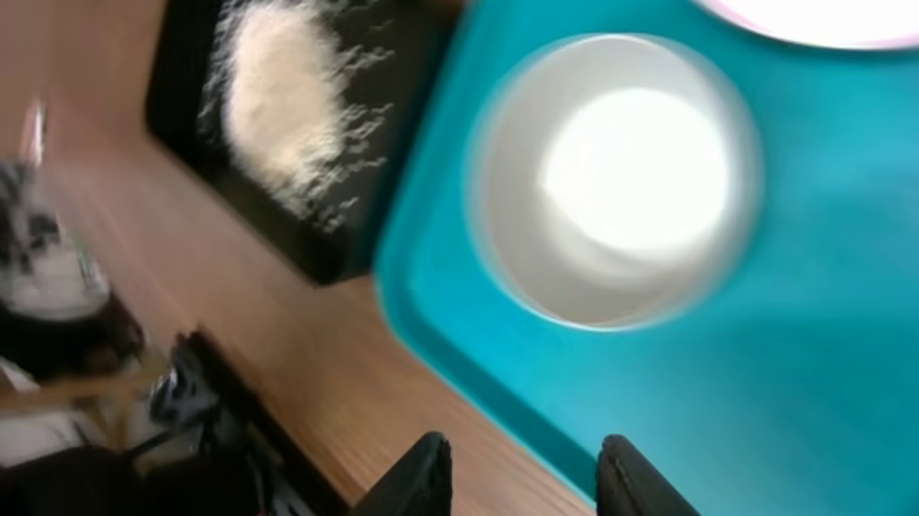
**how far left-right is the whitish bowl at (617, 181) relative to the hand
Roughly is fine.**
0.05 meters right

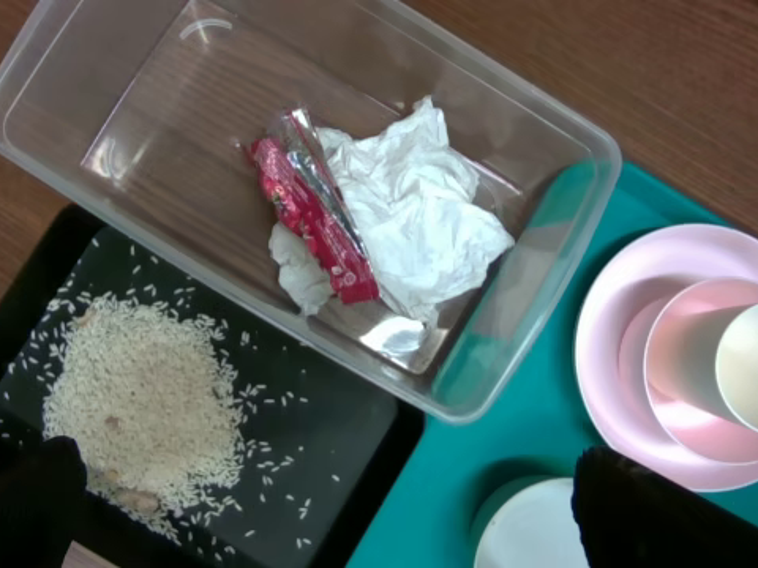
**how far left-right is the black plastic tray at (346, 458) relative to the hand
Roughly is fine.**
0.01 meters right

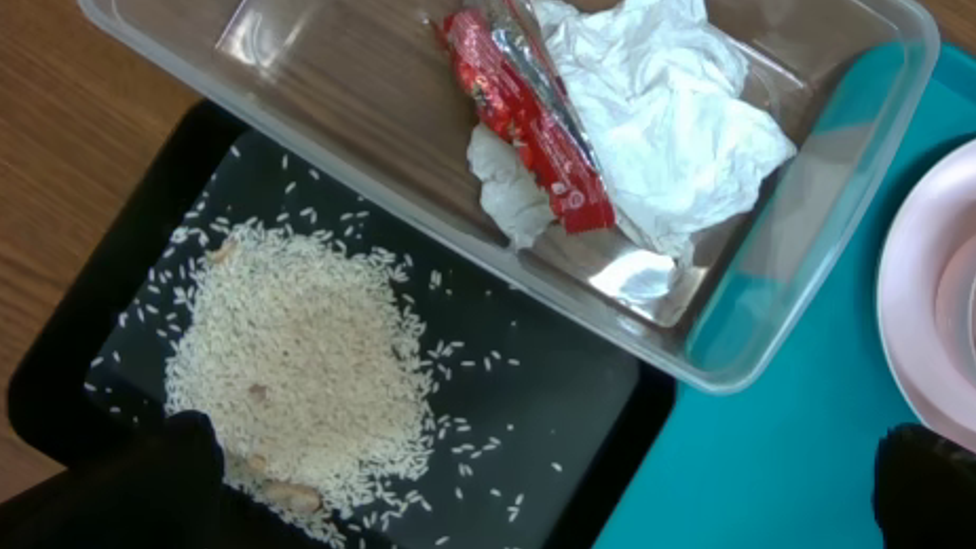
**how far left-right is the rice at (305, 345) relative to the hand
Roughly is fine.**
0.13 meters left

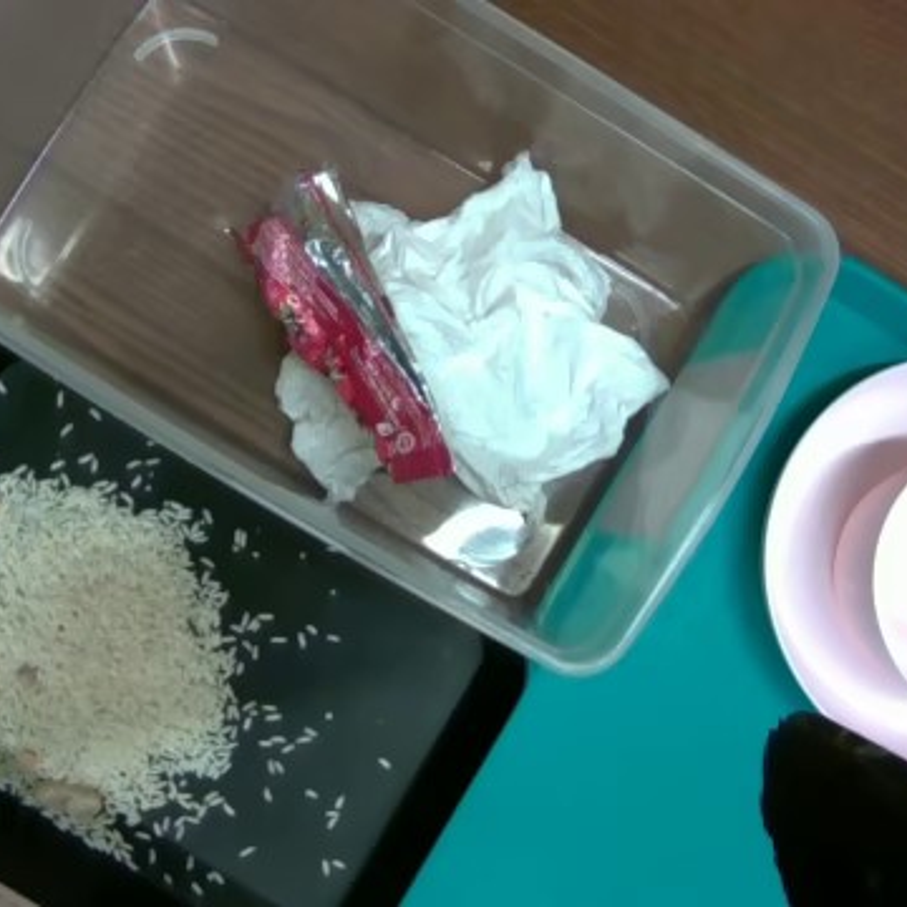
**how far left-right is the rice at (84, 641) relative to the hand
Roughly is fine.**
0.13 meters left

